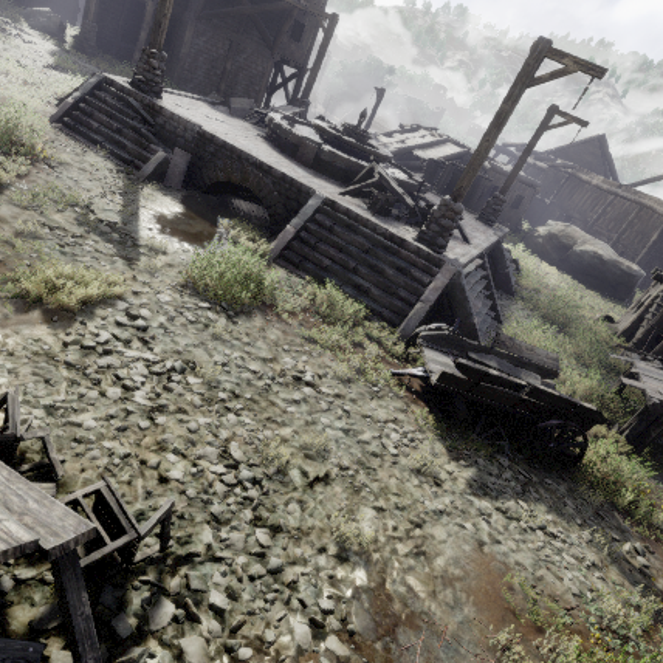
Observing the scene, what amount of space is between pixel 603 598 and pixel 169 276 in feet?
26.7

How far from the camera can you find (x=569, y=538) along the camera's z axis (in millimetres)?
7441

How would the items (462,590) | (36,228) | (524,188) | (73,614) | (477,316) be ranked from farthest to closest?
1. (524,188)
2. (477,316)
3. (36,228)
4. (462,590)
5. (73,614)

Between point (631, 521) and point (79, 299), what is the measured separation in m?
9.45

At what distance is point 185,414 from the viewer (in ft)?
19.8

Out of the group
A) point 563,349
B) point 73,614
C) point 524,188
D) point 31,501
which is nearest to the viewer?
point 73,614

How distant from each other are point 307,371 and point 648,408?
7777mm

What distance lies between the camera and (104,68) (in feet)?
81.3

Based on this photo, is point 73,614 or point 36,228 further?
point 36,228

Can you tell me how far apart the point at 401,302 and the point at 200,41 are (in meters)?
24.2

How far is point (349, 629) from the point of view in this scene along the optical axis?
4544 millimetres

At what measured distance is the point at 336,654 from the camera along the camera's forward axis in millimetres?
4284

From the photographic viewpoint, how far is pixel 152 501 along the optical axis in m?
4.76

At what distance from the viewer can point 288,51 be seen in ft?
98.7

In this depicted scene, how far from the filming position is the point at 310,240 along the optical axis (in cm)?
1213

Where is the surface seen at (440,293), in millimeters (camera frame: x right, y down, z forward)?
(2442, -860, 11669)

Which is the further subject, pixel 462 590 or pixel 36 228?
pixel 36 228

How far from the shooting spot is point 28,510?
11.1ft

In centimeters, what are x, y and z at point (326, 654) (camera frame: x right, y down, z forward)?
(-6, 282, 428)

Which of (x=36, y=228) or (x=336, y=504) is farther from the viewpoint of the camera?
(x=36, y=228)

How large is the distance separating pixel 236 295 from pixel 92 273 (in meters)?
2.44

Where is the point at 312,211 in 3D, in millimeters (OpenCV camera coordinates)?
(-528, -2965, 12344)

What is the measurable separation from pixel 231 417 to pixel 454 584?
325 centimetres
